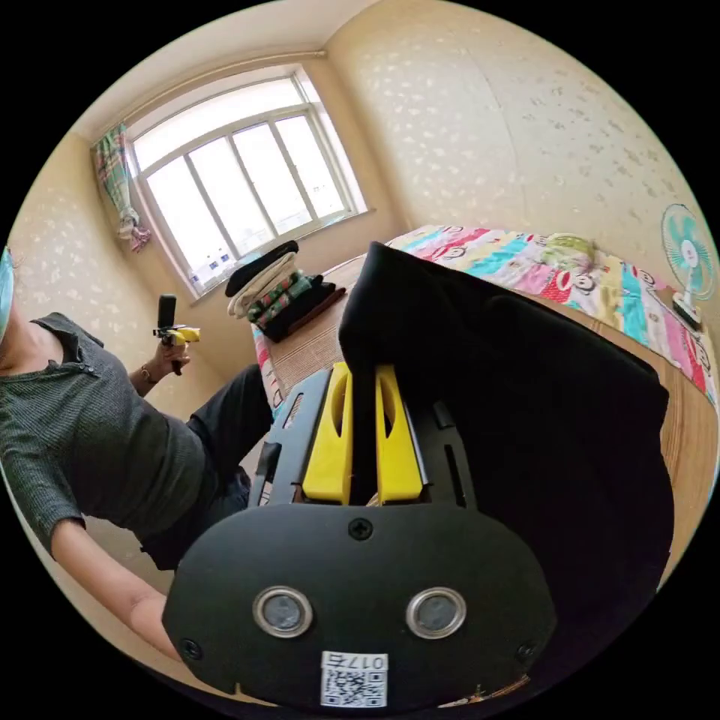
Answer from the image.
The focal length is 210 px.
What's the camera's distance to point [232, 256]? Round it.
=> 162 cm.
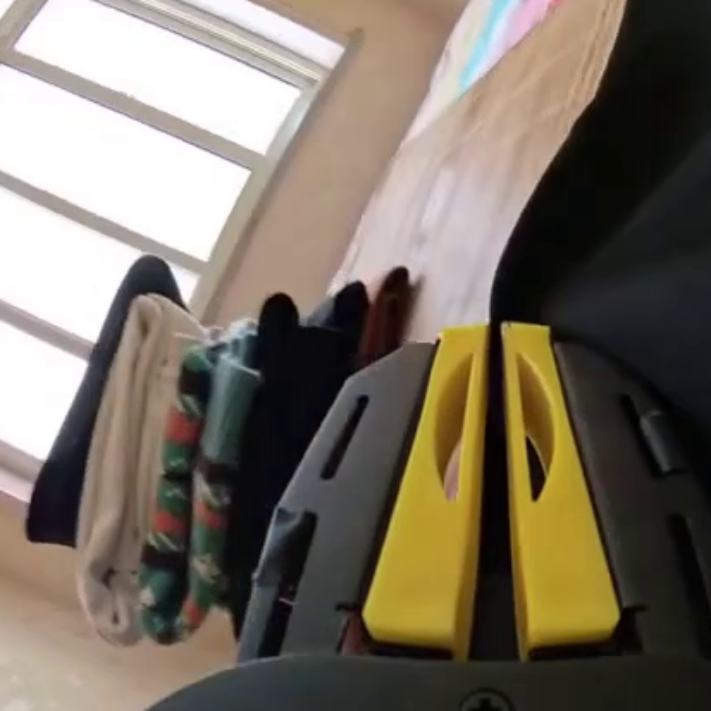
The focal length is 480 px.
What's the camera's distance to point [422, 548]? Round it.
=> 7 cm.
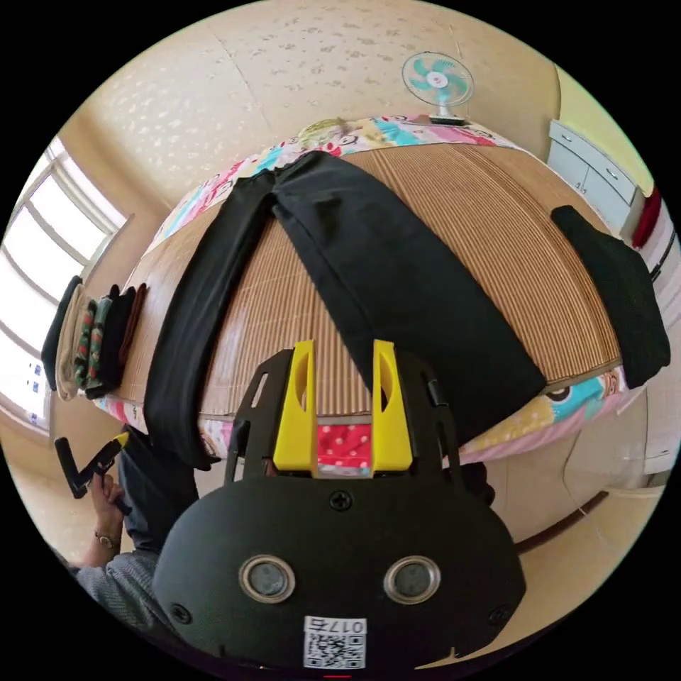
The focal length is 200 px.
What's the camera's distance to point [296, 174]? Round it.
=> 52 cm.
